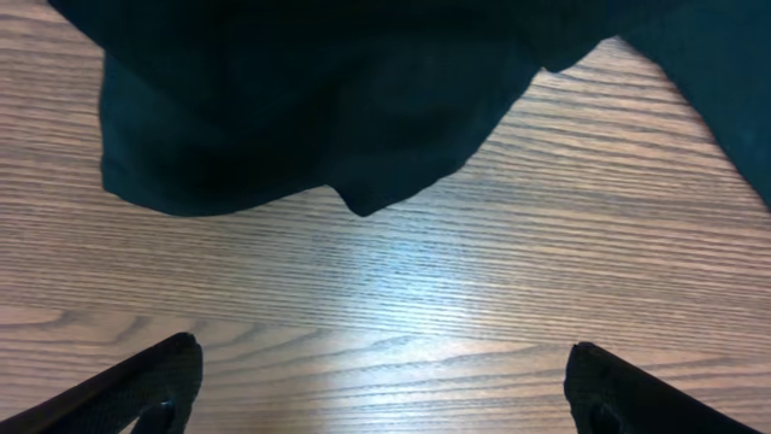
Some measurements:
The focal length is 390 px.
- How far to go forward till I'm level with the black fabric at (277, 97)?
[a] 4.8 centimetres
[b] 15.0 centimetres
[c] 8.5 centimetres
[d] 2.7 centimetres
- c
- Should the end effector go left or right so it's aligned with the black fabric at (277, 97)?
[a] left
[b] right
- a
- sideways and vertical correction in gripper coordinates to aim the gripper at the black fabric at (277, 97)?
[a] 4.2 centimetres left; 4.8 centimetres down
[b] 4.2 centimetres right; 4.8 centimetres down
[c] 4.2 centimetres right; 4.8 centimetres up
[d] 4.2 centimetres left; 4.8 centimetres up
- d
